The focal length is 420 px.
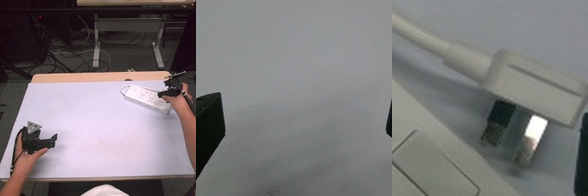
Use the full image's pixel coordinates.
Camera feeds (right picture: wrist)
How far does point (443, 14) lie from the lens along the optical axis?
0.19m

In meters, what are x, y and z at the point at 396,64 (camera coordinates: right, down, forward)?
(-0.039, -0.014, 0.173)

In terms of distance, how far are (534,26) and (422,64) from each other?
2.27 inches

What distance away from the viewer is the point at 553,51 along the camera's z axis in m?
0.20

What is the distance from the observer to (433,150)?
13.8 cm

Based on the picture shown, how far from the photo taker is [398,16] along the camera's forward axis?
0.523ft

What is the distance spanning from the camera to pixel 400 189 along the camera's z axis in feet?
0.43

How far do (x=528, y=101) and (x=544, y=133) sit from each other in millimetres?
36

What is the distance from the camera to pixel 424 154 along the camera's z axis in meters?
0.14

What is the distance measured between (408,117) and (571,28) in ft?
0.33

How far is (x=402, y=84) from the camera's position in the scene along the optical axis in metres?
0.17

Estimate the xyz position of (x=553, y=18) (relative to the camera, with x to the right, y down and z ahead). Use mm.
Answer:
(29, -37, 206)

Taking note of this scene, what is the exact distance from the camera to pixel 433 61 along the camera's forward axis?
178 mm

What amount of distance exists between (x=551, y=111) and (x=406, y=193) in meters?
0.06

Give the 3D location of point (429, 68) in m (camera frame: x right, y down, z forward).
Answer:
(-0.026, -0.012, 0.176)

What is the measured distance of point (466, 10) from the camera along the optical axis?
19.5 cm
